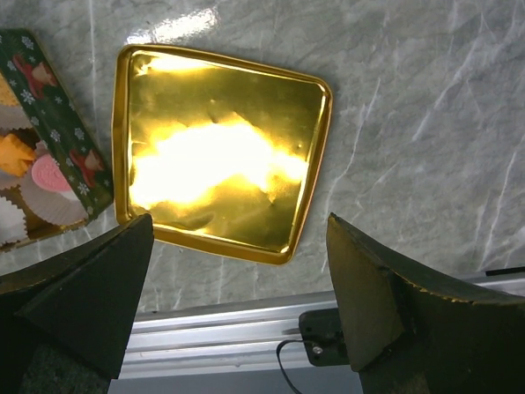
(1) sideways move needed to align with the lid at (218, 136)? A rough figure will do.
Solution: Left by 2 cm.
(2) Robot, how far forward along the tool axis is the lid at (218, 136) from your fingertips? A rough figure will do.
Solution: Roughly 14 cm.
